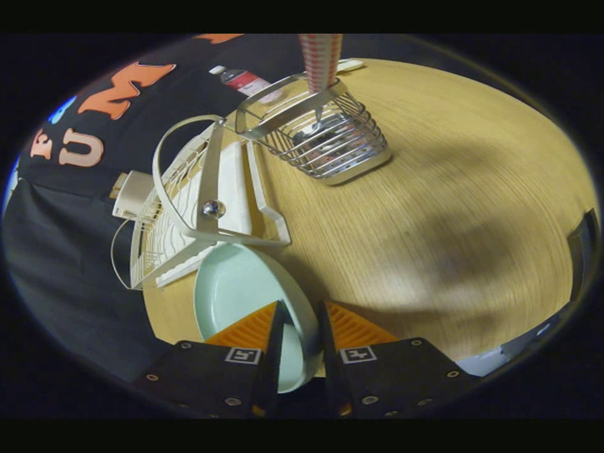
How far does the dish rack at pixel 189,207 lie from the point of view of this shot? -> It's about 35.9 cm away.
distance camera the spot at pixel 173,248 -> It's roughly 36.1 cm from the lens.
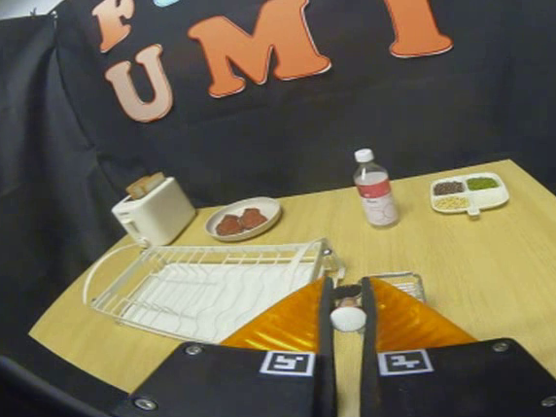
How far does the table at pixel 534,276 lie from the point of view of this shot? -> It's about 34.2 cm away.
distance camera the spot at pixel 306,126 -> It's roughly 75.2 cm from the lens.
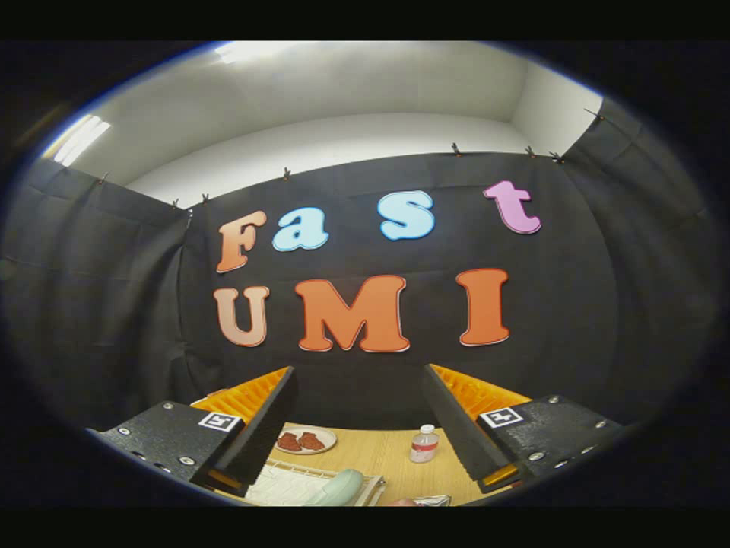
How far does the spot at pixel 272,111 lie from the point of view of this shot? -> It's about 129.6 cm away.
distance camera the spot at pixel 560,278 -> It's roughly 59.6 cm from the lens.
